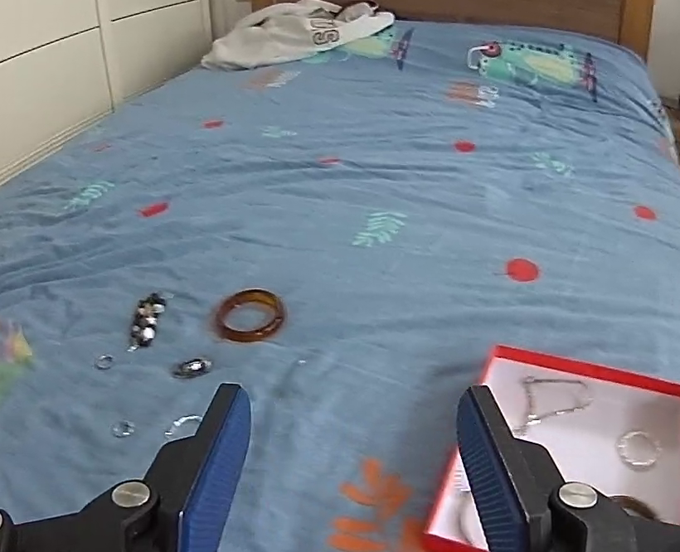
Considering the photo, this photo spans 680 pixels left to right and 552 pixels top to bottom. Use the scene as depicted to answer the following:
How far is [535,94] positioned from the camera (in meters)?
1.194

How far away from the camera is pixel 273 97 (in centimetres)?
121.3

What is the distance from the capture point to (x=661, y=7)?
1370 mm

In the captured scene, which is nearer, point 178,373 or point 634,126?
point 178,373

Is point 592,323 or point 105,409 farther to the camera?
point 592,323

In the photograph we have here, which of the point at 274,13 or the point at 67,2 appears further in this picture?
the point at 274,13

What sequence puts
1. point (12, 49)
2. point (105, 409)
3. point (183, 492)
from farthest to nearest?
point (12, 49)
point (105, 409)
point (183, 492)

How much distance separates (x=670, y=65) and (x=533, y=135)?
42.00 inches

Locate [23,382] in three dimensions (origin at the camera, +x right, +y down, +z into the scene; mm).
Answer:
(-360, 122, 494)

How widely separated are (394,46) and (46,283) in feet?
3.996

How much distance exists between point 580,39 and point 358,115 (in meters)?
0.847

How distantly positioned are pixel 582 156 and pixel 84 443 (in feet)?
3.103

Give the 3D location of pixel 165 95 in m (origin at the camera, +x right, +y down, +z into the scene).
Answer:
(-0.509, -0.520, 1.362)

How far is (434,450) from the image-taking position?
41.7cm

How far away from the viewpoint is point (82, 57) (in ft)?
4.819

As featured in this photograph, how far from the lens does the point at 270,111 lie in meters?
1.132

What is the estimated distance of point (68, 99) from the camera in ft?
4.793

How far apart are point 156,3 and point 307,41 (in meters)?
0.763

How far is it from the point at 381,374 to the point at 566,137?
0.761 m

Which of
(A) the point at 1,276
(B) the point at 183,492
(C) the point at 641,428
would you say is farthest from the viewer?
(A) the point at 1,276

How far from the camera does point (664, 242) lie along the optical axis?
26.14 inches

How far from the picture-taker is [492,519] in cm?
8.3

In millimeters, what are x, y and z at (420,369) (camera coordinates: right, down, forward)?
(78, 92, 494)
